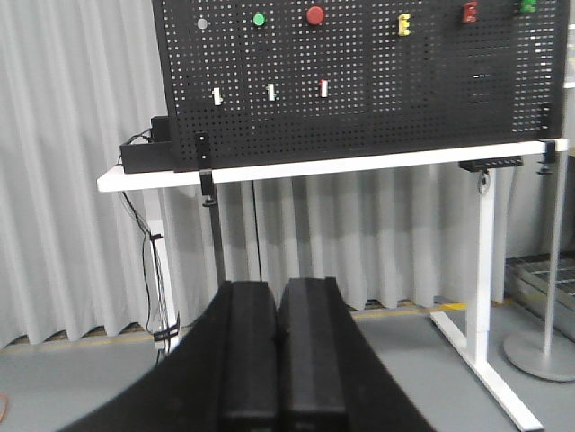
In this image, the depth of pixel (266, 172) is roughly 106.4 centimeters.
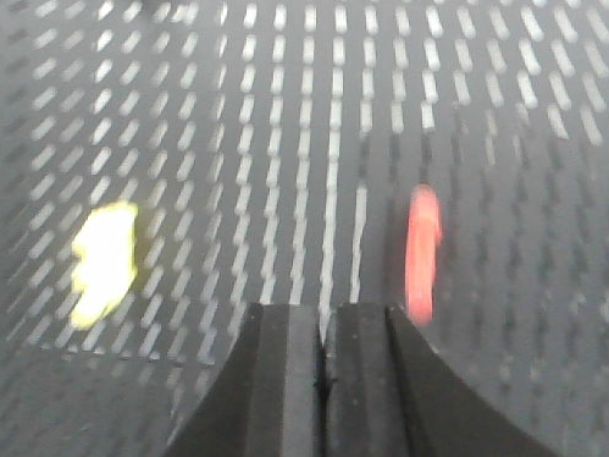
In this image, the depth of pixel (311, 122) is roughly 30.4 centimeters.
